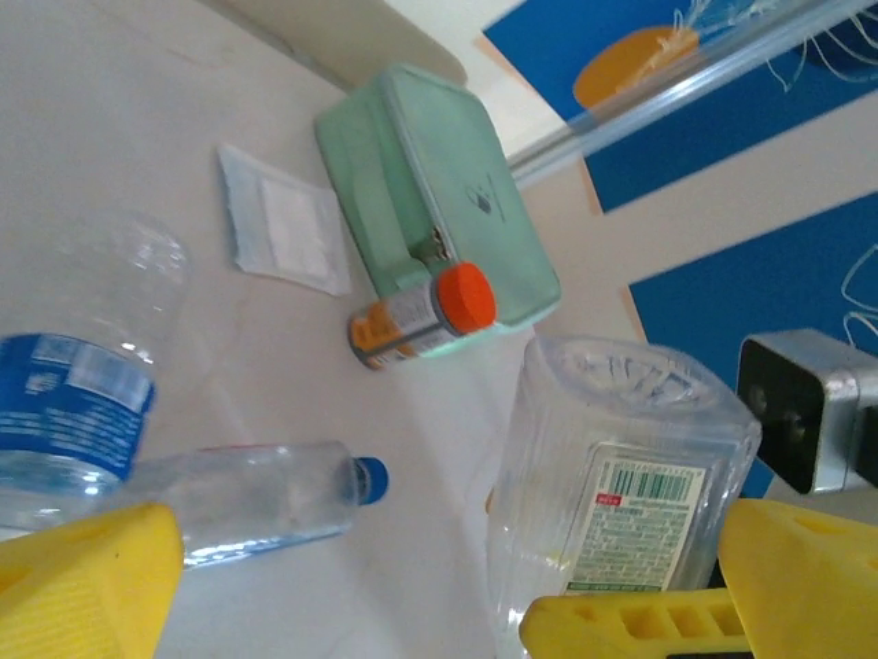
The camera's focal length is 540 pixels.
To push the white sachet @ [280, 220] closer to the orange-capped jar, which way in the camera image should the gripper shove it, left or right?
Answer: right
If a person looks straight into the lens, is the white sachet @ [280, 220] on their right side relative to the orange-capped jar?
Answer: yes
